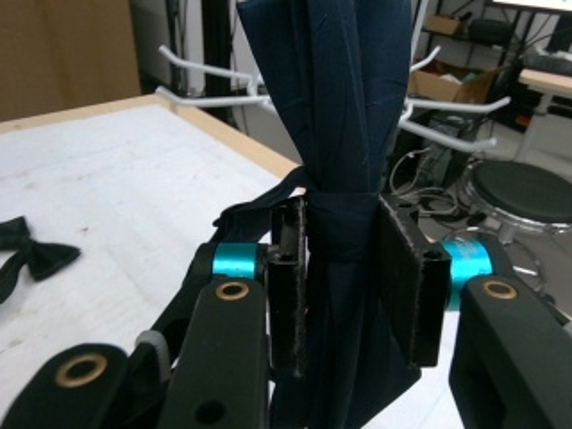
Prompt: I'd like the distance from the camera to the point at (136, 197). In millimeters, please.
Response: 487 millimetres

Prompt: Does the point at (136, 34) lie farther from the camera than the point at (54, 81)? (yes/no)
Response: yes

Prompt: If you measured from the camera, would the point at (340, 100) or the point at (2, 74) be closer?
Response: the point at (340, 100)

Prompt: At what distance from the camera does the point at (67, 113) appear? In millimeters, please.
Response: 723 millimetres

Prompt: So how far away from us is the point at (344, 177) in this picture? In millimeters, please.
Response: 102 millimetres

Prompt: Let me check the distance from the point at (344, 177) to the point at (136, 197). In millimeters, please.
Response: 434 millimetres

